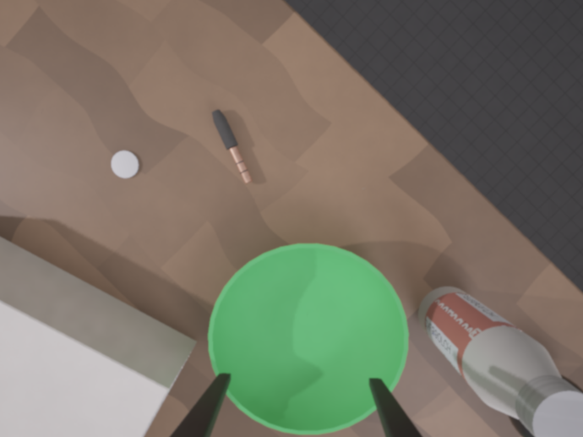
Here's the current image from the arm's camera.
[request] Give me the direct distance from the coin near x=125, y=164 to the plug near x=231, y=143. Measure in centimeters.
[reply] around 8.6 centimetres
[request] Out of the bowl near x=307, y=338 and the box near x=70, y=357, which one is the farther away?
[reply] the bowl
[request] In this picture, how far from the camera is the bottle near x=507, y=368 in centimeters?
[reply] around 18.7 centimetres
